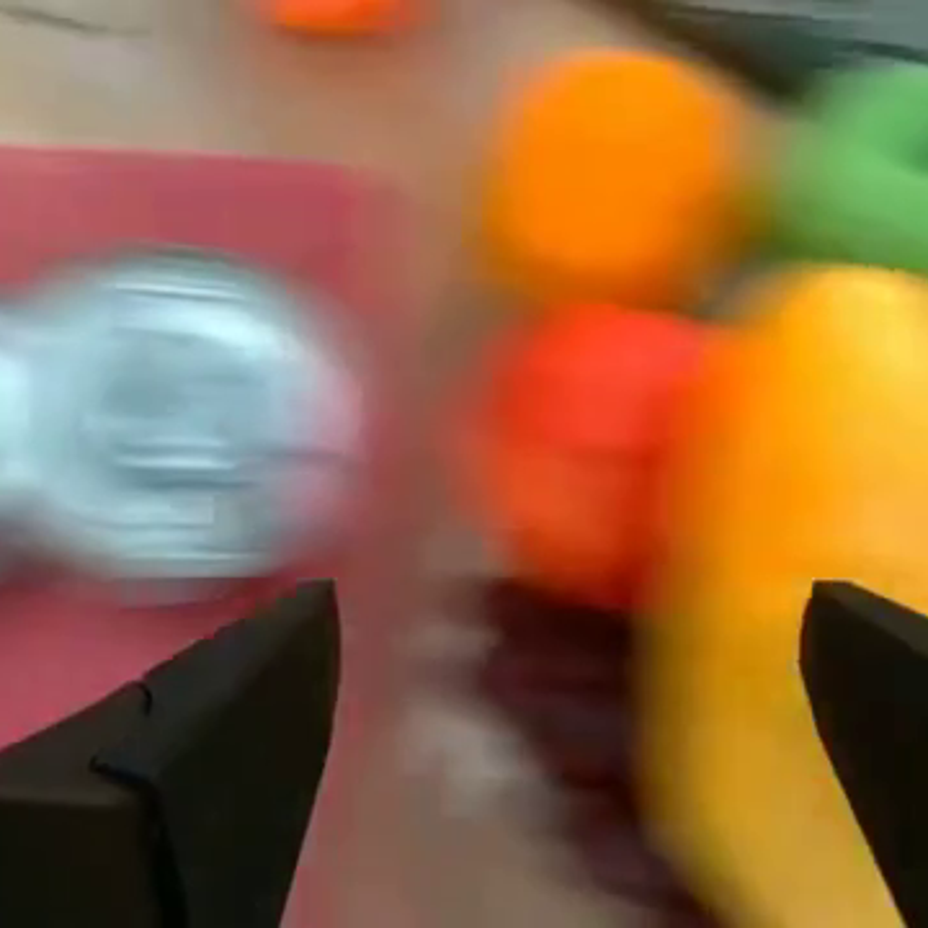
Query: What left-right shift would put the TCP in line with the can lid at 199,408?
Options: right 3.0 in | left 3.0 in
Result: left 3.0 in
Query: From the gripper's perspective, how far above or below its aim is the can lid at 199,408, in inches?
Result: Up 0.1 in.
Query: Approach-axis distance from fingertips to the can lid at 199,408, please.
Options: 3.3 in | 5.1 in
Result: 3.3 in
